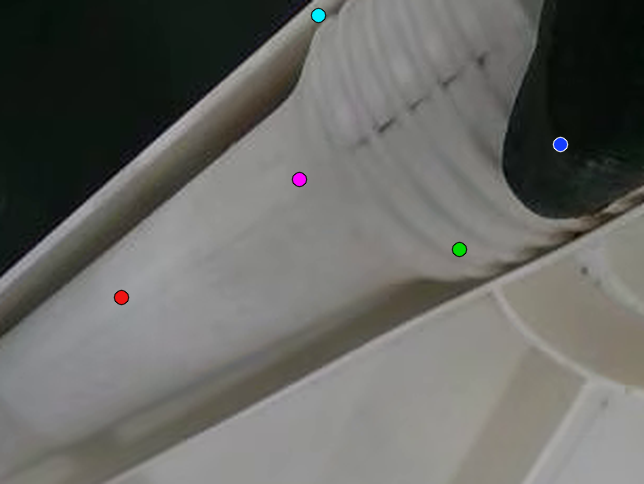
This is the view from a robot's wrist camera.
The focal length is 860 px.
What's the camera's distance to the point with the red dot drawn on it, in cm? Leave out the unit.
16.3
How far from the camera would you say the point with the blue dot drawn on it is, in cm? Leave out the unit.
8.4
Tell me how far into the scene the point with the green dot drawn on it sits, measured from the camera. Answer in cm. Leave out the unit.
11.6
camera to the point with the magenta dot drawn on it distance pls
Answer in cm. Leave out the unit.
12.7
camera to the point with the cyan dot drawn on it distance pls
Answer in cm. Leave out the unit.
12.4
